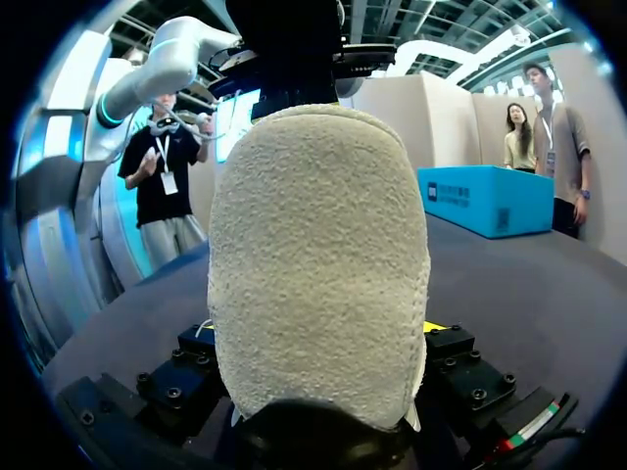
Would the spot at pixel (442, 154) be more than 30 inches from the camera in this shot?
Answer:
Yep
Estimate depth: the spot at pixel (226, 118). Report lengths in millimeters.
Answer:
Approximately 1539 millimeters
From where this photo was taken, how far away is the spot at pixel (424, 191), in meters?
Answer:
Approximately 0.585 meters
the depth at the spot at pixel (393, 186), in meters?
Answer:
Approximately 0.054 meters
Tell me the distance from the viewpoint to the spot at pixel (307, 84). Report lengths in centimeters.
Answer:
Approximately 10.0 centimeters
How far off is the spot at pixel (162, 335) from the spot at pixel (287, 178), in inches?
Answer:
Approximately 7.8 inches
